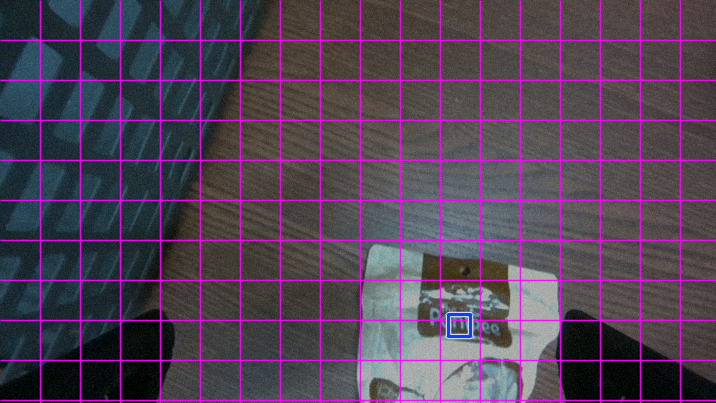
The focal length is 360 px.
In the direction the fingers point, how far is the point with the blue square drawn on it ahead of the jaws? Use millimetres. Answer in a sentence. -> That'd be 134 mm.
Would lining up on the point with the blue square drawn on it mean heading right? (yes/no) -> yes
